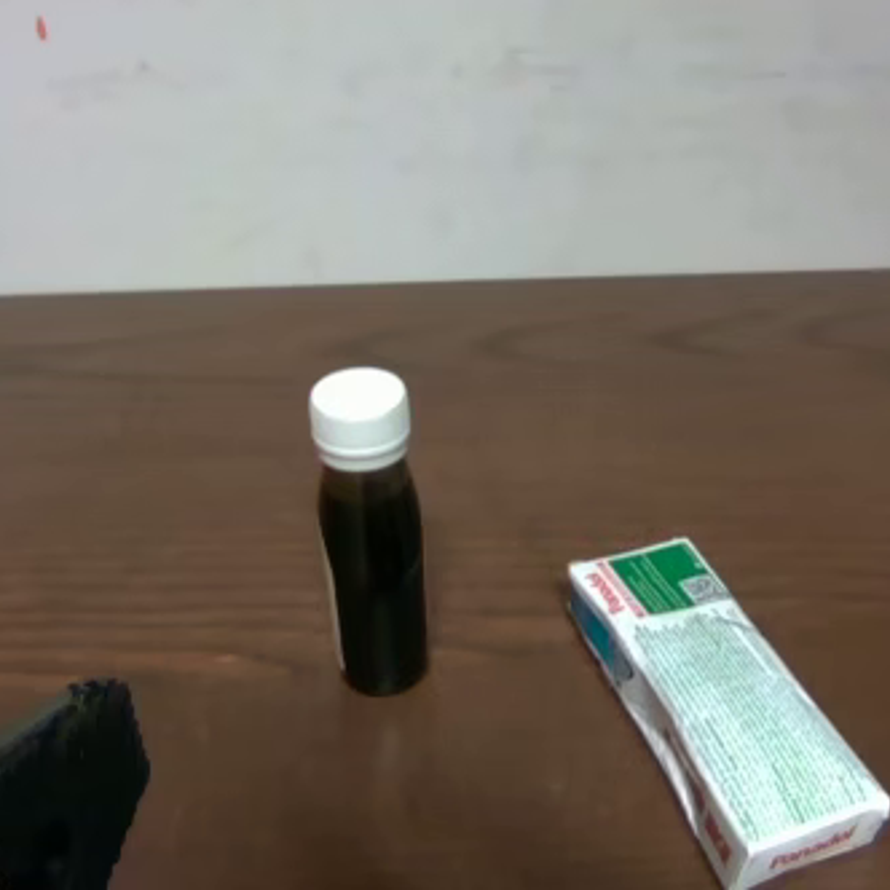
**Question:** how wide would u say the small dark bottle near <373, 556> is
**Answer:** around 30 mm

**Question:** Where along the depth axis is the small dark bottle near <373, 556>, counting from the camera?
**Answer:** around 273 mm

